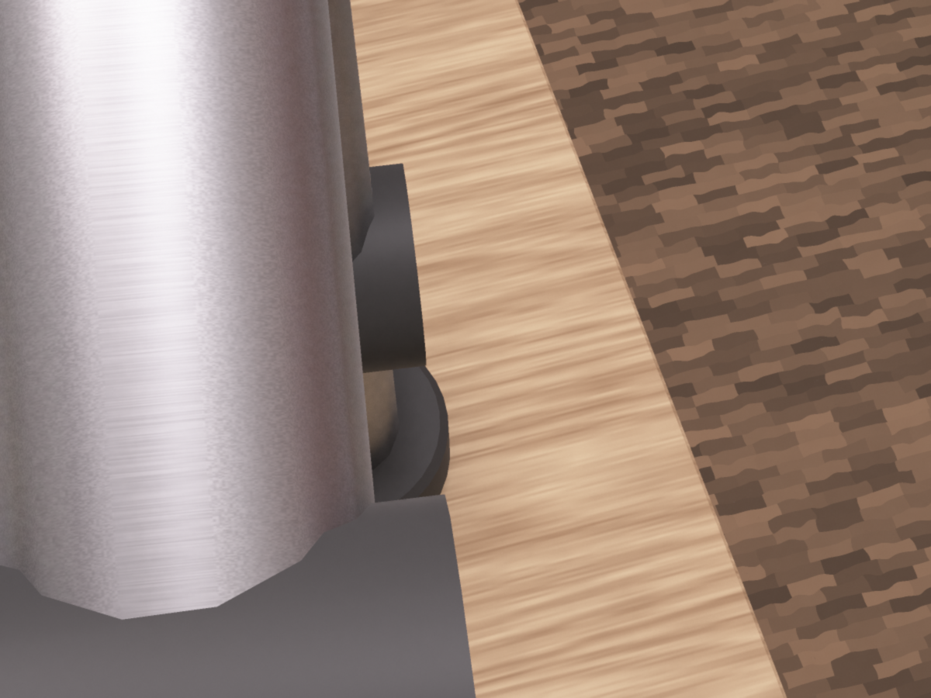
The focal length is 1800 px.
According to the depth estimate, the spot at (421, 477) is 0.866 metres from the camera.
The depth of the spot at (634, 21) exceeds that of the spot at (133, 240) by 1.848 metres.
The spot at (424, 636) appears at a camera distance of 0.282 metres.
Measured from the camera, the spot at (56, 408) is 0.296 metres away.
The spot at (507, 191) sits 0.997 metres from the camera.
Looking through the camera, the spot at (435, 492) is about 0.886 metres away.
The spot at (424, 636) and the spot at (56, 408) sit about 0.072 metres from each other.
